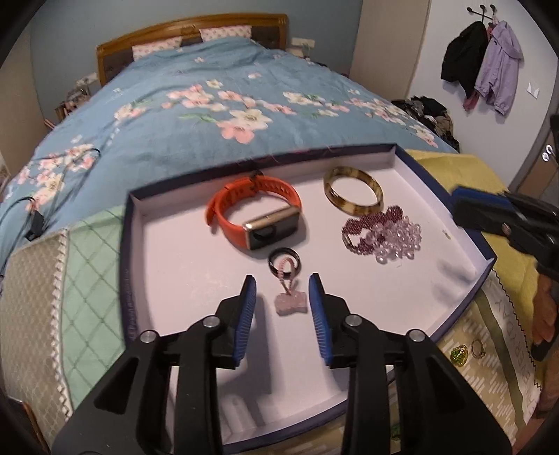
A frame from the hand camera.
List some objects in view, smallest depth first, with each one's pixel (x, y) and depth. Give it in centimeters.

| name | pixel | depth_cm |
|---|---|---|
| pink stone pendant | [285, 304] | 12.9 |
| white shallow box | [176, 270] | 13.8 |
| orange smartwatch | [270, 228] | 14.5 |
| black ring | [275, 253] | 15.2 |
| beaded bracelet | [391, 233] | 17.2 |
| brown bangle | [351, 208] | 18.2 |
| floral blue bedspread | [171, 113] | 38.4 |

